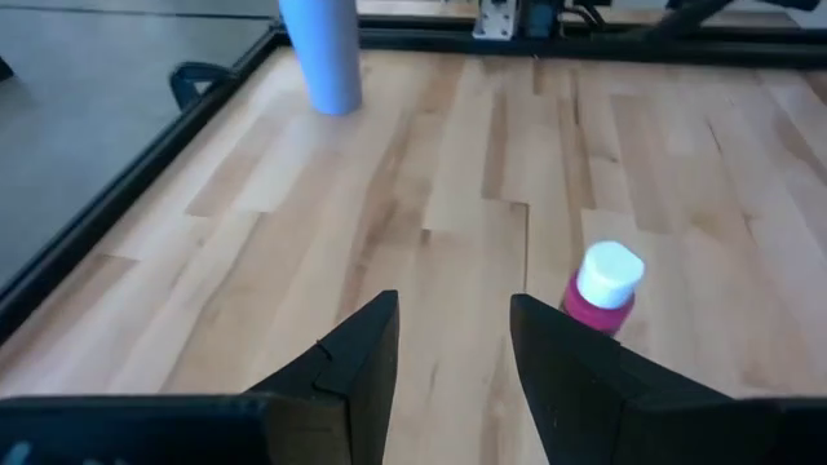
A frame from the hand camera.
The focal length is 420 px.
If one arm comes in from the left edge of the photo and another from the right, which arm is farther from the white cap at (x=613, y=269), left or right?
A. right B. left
B
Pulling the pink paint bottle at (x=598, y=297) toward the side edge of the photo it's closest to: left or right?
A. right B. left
A
